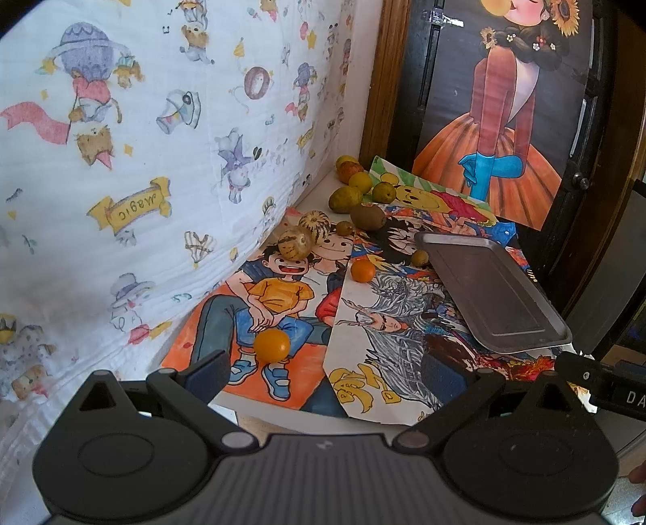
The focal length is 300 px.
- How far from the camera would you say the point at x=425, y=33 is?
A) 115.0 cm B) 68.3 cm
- B
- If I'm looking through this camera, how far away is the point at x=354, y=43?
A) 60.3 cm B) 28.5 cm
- A
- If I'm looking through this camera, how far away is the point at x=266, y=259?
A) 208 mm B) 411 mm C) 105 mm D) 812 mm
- B
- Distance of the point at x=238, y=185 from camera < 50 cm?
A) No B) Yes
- B
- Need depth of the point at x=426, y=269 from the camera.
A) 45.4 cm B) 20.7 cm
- A
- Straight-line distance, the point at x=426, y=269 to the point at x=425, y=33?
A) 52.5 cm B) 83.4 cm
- B
